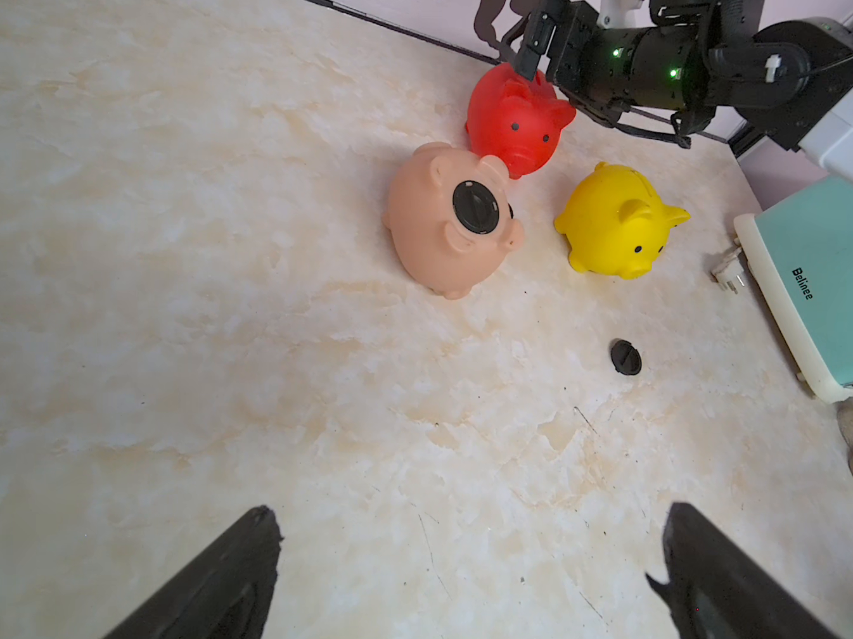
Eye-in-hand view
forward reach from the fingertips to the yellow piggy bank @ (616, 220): 353 millimeters
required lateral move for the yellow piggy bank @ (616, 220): right
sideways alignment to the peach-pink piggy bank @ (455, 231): 7 millimeters left
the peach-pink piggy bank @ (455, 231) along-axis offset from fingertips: 241 millimeters
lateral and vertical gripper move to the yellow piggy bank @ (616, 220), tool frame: 152 millimeters right; 48 millimeters down
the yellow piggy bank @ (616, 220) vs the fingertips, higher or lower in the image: higher
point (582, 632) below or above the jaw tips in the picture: below
